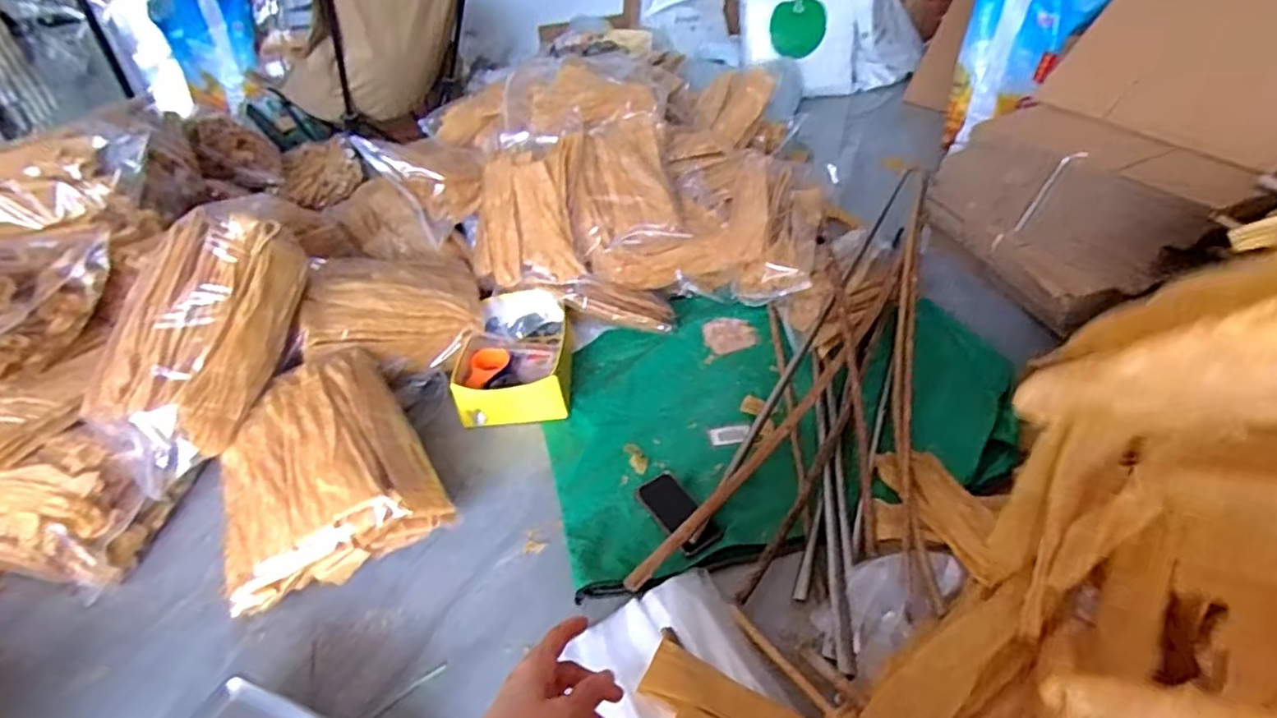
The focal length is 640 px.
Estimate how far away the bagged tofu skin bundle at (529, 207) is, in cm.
152.6
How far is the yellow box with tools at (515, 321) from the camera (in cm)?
141.2
